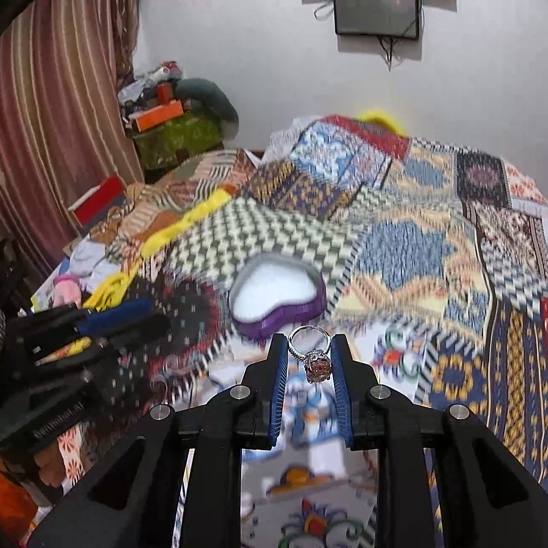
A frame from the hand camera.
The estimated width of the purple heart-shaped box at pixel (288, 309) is 10.1 cm.
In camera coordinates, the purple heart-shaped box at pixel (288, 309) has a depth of 25.1 cm.
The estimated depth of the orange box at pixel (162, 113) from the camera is 107.1 cm.
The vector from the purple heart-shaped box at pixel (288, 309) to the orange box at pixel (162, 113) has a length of 147.8 cm.
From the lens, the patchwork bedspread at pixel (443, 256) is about 27.9 cm away.
